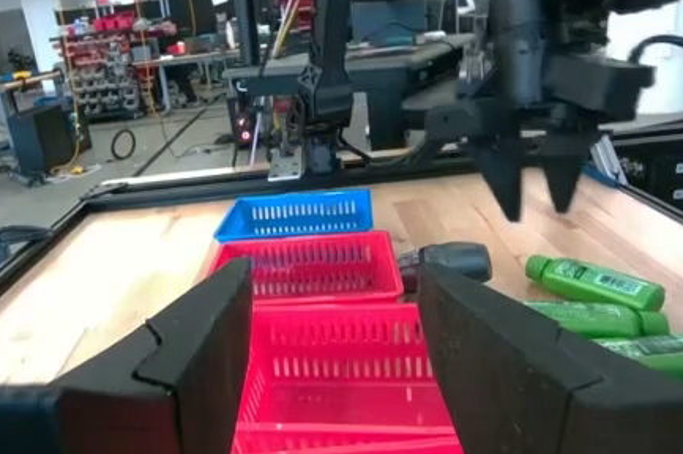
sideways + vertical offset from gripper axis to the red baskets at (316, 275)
15 millimeters right, 198 millimeters down.
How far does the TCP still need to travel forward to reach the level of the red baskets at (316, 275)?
Around 359 millimeters.
